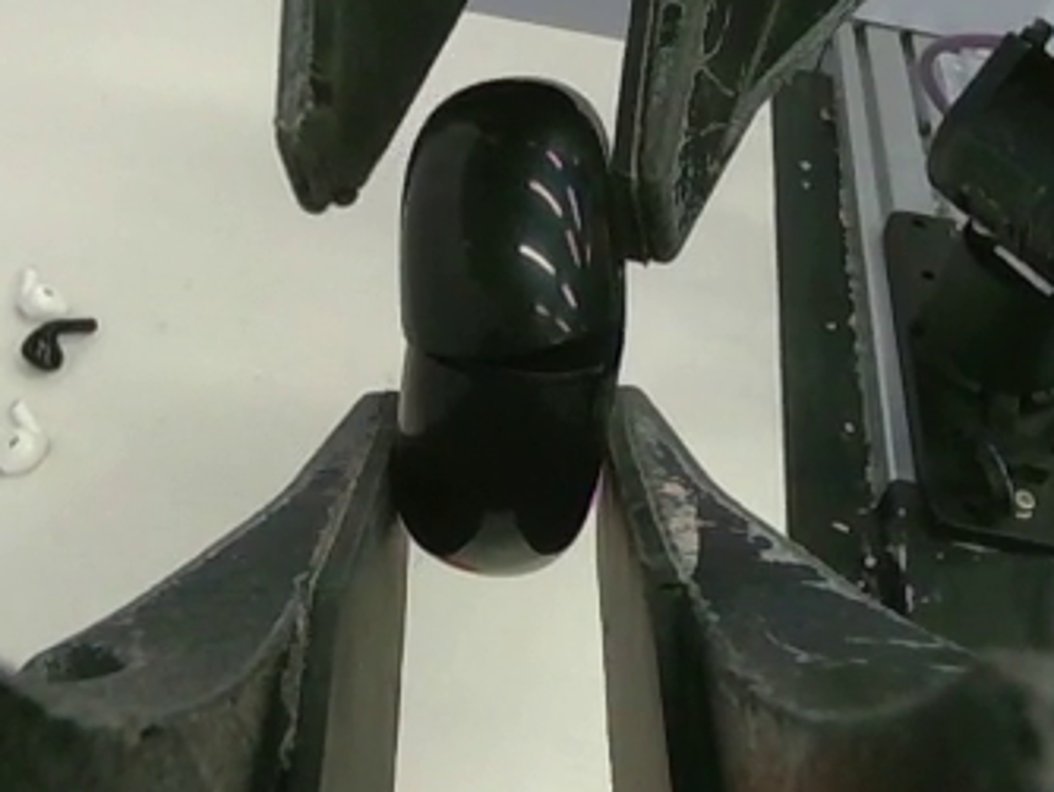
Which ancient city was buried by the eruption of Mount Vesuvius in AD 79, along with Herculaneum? Pompeii was buried along with Herculaneum.
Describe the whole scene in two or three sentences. A shiny black rounded case is held between worn dark gripper jaws over a pale work surface, with a second pair of jaws reaching in from the top. Two white earbuds and a black one lie on the surface at the left. Dark equipment and a metal rail are visible along the right side.
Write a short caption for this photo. Robot grippers handling a shiny black case
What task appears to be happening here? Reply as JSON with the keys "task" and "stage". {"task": "handling a glossy black rounded case with two grippers", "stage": "the case is held between the lower gripper's jaws while the other gripper is beside its upper part"}
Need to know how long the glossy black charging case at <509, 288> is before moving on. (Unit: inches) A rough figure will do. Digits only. 2
